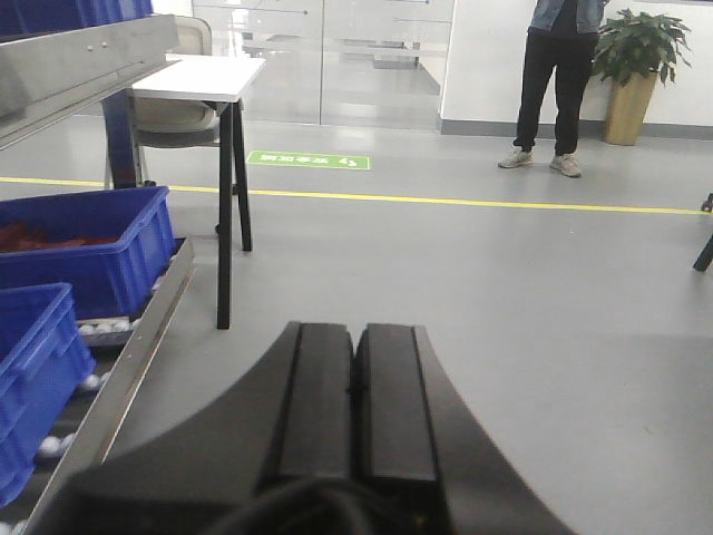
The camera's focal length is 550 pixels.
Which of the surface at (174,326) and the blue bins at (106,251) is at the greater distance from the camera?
That's the surface at (174,326).
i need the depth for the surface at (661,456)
The surface at (661,456) sits about 133 centimeters away.
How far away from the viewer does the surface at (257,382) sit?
The surface at (257,382) sits about 10 centimeters away.
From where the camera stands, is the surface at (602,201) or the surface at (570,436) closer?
Going with the surface at (570,436).
